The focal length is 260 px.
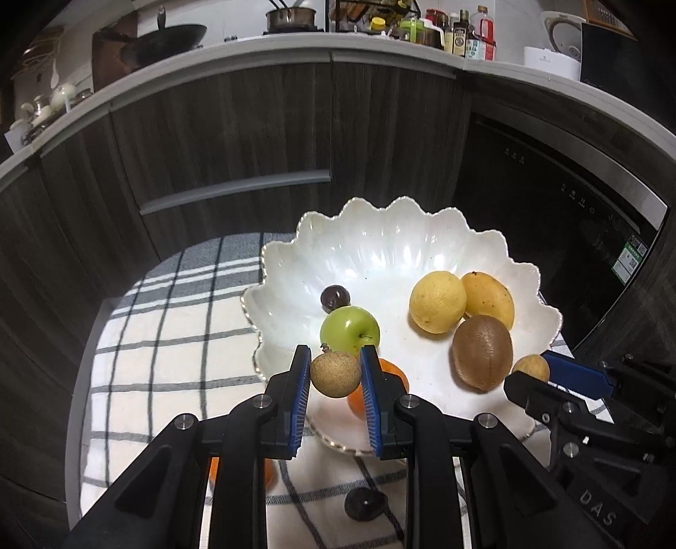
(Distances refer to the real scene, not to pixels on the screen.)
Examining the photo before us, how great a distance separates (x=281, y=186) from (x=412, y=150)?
0.399m

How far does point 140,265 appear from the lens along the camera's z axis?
73.0 cm

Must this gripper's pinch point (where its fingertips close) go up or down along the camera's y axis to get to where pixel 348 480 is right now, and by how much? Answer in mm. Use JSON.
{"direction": "down", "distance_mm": 112}

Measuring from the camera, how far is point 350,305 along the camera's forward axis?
256 mm

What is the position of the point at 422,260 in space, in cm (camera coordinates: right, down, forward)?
(10.7, -3.3, 30.4)

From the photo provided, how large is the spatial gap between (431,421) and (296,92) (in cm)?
68.5

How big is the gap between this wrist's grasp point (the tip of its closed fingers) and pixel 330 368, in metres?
0.021

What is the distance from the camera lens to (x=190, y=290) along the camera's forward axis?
0.291m

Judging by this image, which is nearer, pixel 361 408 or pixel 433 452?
pixel 433 452

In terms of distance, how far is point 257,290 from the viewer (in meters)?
0.209

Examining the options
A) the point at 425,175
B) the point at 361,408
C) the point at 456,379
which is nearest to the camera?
the point at 361,408

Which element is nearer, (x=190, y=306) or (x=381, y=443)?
(x=381, y=443)

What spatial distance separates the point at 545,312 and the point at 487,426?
205 mm

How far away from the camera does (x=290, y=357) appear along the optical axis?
7.76 inches

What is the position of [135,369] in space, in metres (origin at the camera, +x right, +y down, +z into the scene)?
(-0.215, 0.088, 0.208)

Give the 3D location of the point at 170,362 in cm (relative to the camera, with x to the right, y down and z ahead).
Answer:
(-17.0, 7.7, 22.1)

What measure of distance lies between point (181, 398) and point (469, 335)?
10.30 inches

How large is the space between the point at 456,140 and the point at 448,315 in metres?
0.701

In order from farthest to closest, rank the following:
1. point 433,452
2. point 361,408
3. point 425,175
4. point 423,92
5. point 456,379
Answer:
point 425,175, point 423,92, point 456,379, point 361,408, point 433,452

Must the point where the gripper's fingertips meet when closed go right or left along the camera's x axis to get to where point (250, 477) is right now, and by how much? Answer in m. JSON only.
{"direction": "left", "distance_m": 0.020}

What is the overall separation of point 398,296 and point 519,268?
0.145 metres

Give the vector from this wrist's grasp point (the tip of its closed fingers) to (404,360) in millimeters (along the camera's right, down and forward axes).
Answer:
(64, 32, 95)

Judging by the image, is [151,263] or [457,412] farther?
[151,263]

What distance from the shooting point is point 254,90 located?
0.469 metres

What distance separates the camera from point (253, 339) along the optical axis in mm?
248

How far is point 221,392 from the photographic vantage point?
206mm

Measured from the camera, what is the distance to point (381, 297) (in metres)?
0.278
